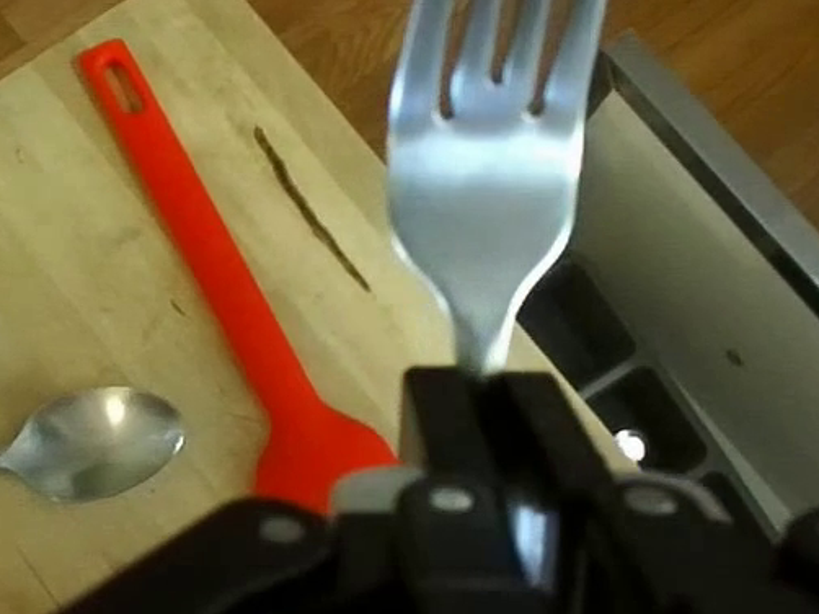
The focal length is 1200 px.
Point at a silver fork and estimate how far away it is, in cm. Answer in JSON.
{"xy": [486, 178], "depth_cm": 17.4}
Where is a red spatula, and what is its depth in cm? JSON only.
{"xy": [212, 250], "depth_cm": 47.0}
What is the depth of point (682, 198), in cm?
57.6
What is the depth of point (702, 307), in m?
0.614
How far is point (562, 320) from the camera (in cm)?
65.8
